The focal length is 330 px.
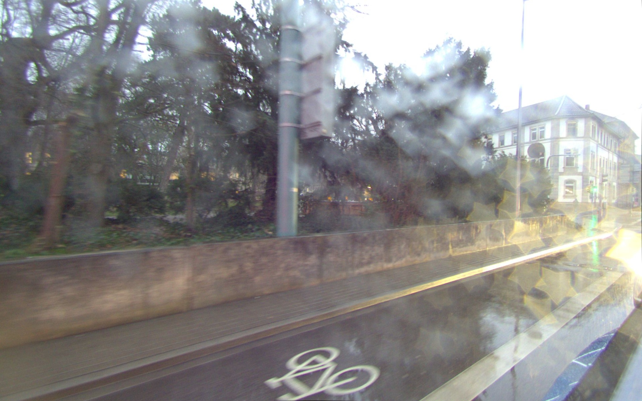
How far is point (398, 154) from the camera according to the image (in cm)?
1033

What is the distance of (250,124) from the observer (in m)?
9.97

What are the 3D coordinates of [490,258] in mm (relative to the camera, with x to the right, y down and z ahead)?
(4246, 1451, 8107)

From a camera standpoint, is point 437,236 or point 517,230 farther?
point 517,230

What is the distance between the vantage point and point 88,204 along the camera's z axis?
11.4 meters

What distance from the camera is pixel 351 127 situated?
14.3 meters

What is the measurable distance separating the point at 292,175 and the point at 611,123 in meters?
58.9

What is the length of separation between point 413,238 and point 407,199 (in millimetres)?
2666

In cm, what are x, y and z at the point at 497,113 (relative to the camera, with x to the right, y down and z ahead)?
(614, -274, 1131)

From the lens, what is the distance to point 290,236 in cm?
772

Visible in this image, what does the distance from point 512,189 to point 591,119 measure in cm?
3939

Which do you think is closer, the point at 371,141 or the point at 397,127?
the point at 371,141

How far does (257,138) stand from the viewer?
949 cm

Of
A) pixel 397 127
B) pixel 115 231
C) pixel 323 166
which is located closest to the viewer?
pixel 115 231

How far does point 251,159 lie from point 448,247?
7.04 meters

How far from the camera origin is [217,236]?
8511 mm

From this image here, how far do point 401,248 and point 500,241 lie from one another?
5.04 m

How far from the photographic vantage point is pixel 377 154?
34.6 ft

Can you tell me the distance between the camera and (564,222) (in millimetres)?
14439

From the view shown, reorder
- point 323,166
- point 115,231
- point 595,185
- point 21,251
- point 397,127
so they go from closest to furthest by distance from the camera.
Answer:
1. point 21,251
2. point 115,231
3. point 397,127
4. point 323,166
5. point 595,185

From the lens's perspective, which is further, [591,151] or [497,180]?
[591,151]

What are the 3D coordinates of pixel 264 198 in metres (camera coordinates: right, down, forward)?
(-1.18, 0.05, 7.59)

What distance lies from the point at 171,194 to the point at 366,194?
23.2ft
